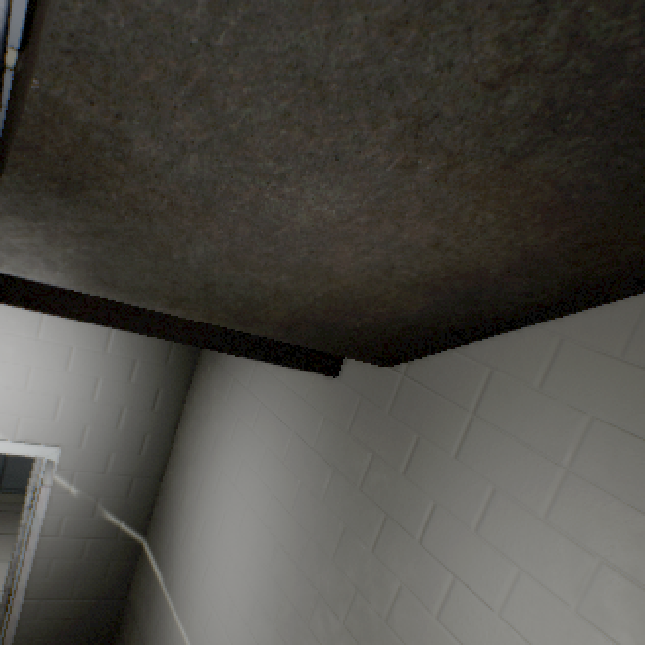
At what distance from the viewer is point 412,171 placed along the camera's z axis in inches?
48.8

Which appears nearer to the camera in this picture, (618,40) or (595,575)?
(618,40)

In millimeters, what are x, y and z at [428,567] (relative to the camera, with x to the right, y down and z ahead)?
(363, 852, 2082)

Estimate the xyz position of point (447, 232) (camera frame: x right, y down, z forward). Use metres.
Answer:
(0.28, -0.19, 1.46)

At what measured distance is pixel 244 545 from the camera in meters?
3.14

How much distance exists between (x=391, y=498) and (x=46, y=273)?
1.42 metres

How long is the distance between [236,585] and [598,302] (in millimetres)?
2287

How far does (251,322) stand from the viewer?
208cm

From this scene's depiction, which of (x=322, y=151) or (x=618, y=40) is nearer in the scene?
(x=618, y=40)

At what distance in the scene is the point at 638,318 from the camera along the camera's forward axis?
1723mm

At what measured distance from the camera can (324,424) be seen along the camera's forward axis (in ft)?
9.17

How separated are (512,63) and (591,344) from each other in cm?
106

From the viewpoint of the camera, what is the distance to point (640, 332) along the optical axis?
67.2 inches

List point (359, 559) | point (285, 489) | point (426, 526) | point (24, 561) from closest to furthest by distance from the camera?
point (426, 526) → point (359, 559) → point (285, 489) → point (24, 561)

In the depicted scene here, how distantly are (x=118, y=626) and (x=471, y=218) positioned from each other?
432 cm

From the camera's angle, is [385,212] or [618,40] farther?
[385,212]

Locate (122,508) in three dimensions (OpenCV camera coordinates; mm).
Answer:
(-1401, 1310, 4178)

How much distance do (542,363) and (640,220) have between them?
0.65 metres

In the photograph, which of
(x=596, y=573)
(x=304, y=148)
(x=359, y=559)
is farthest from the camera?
(x=359, y=559)

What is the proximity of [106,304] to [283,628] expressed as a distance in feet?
5.34

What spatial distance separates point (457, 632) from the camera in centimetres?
191

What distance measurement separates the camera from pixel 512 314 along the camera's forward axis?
1918 mm

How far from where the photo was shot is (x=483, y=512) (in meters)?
1.96
